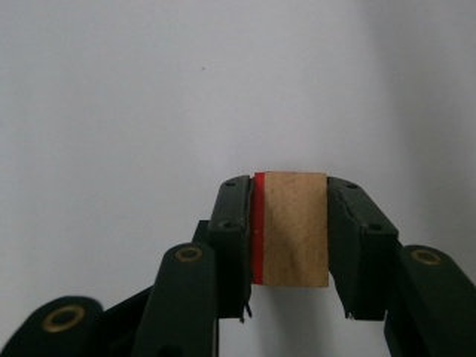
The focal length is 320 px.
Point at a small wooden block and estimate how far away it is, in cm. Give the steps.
Pixel: (292, 228)
Endpoints: (290, 171), (290, 286)
Apparent span = 286 - 171 = 115 px
True span ≈ 2.8 cm
Distance from the camera = focal length · true span / apparent span = 320 · 2.8 / 115 = 7.8 cm
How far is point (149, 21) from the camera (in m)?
0.141
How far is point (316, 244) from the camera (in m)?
0.080
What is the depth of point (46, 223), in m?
0.126
